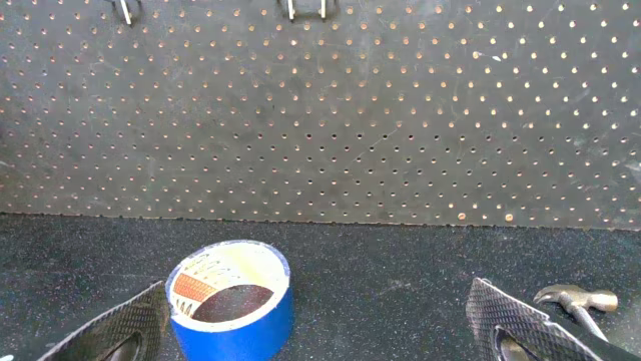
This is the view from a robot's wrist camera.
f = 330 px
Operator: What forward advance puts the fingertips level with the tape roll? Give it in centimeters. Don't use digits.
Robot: fourteen centimetres
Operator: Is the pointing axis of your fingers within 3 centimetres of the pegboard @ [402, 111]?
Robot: no
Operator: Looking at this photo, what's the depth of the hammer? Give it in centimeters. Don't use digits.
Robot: twenty-seven centimetres
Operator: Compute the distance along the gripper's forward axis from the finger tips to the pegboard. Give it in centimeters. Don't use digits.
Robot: twenty-five centimetres
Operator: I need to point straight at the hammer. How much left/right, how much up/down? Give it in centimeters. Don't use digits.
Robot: right by twenty centimetres; down by thirteen centimetres
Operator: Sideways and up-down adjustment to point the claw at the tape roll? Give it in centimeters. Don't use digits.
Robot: left by nine centimetres; down by fifteen centimetres
